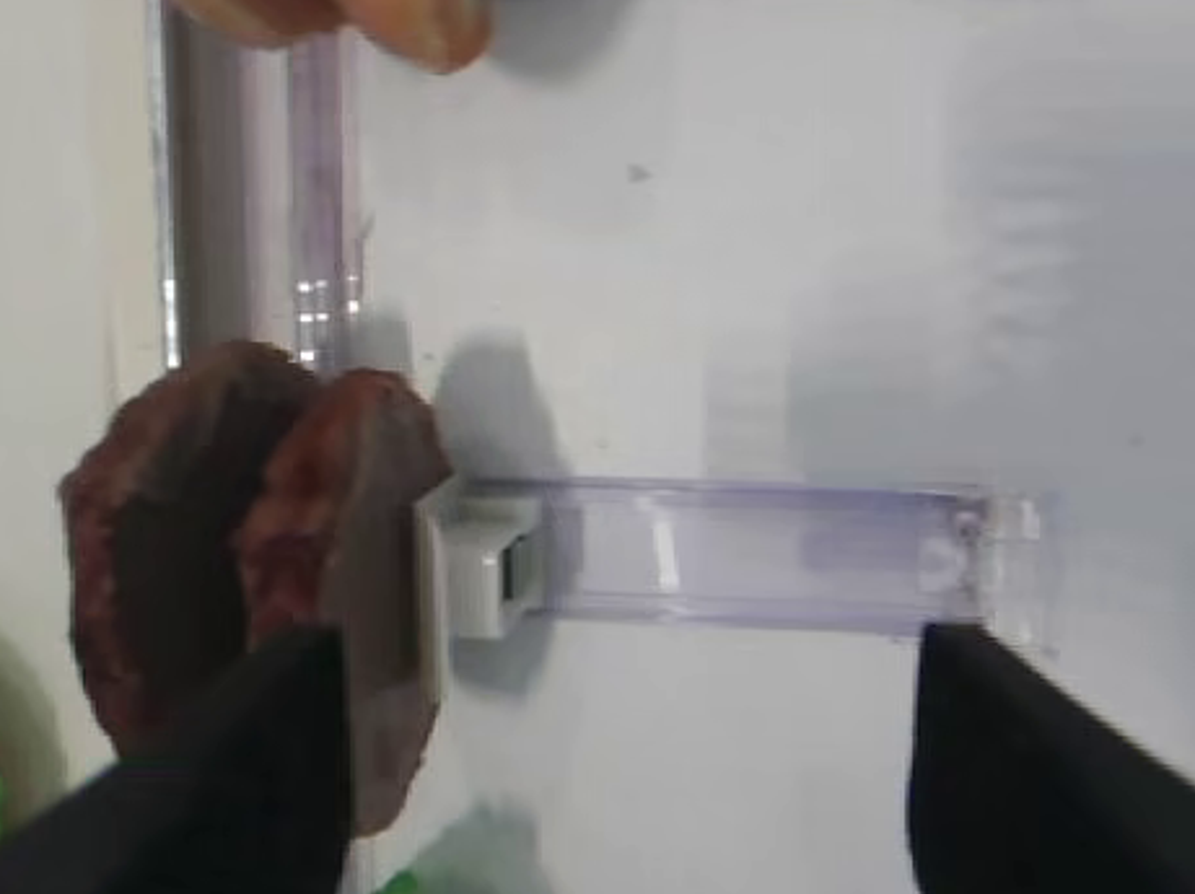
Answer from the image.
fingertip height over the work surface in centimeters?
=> Approx. 17.6 cm
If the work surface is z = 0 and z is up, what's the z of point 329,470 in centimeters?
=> Approx. 8.0 cm
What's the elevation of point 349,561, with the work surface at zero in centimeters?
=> Approx. 8.0 cm
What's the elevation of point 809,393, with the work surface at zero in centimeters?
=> Approx. 0.0 cm
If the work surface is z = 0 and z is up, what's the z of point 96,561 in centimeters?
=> Approx. 9.5 cm
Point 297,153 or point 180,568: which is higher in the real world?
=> Point 180,568
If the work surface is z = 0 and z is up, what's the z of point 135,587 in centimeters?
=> Approx. 9.1 cm
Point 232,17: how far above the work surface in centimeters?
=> Approx. 7.2 cm
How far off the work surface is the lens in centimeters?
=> Approx. 29.3 cm
